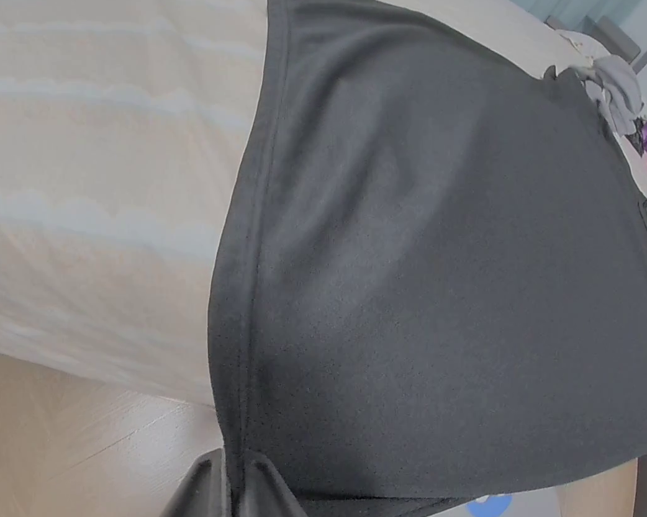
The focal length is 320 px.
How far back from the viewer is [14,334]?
0.174 meters

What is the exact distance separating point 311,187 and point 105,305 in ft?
0.393

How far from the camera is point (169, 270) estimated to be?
0.427 feet

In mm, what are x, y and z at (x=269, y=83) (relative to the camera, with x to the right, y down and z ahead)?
(-29, -109, 187)

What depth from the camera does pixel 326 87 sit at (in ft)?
0.648

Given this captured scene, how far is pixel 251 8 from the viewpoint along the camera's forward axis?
0.765 ft

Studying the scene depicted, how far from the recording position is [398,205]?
176 millimetres

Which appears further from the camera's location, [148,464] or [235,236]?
[148,464]

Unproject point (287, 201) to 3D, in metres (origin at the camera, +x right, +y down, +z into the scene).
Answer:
(-0.016, -0.026, 0.145)

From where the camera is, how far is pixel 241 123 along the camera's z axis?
0.536 ft

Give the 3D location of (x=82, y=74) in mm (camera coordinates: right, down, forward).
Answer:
(-131, -114, 140)

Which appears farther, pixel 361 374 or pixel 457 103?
pixel 457 103

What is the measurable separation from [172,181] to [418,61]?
24.8 centimetres

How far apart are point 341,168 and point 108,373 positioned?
0.254 meters

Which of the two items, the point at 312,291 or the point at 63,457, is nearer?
the point at 312,291

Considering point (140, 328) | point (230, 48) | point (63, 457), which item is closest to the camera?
point (140, 328)

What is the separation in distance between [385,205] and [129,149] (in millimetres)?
131

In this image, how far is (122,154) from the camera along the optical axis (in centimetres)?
12.9

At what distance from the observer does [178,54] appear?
6.82 inches

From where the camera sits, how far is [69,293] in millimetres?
129

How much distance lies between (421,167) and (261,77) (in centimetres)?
11.2

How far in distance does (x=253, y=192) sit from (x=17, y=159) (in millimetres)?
120

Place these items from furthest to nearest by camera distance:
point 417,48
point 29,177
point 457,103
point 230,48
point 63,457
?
point 63,457, point 417,48, point 457,103, point 230,48, point 29,177
